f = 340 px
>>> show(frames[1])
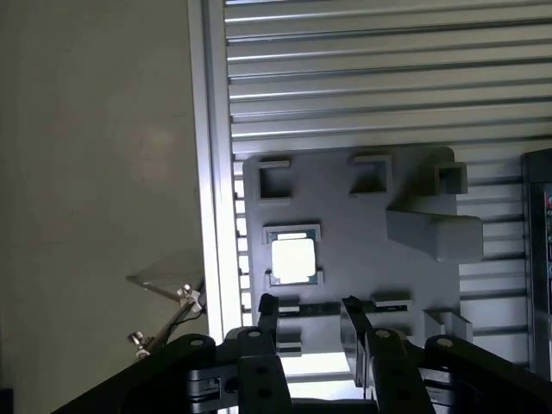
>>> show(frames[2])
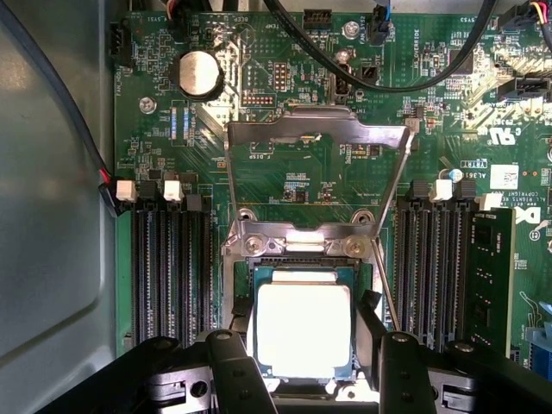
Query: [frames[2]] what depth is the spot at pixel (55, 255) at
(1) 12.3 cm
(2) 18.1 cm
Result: (1) 12.3 cm
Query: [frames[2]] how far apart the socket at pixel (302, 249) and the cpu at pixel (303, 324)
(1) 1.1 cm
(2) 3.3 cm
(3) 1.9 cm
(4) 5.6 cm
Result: (2) 3.3 cm
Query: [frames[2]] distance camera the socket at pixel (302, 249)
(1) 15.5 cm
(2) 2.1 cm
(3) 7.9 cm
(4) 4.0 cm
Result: (1) 15.5 cm
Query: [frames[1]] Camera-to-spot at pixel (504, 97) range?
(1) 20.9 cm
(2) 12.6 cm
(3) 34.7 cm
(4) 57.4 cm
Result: (3) 34.7 cm
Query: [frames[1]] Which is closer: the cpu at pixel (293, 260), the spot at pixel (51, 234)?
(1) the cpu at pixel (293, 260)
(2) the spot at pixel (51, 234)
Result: (1) the cpu at pixel (293, 260)
